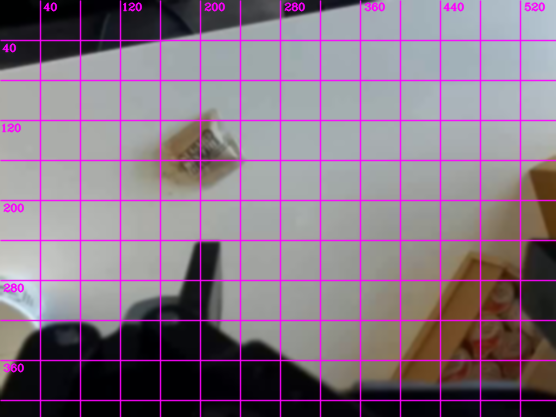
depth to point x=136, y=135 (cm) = 44
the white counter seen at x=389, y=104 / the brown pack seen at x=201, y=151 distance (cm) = 17
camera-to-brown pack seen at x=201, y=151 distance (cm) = 45
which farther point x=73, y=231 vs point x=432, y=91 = point x=432, y=91
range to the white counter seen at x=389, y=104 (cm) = 49
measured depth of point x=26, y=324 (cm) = 42
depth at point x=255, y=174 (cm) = 47
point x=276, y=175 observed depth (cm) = 47
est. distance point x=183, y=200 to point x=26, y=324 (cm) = 15
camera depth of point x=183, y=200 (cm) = 45
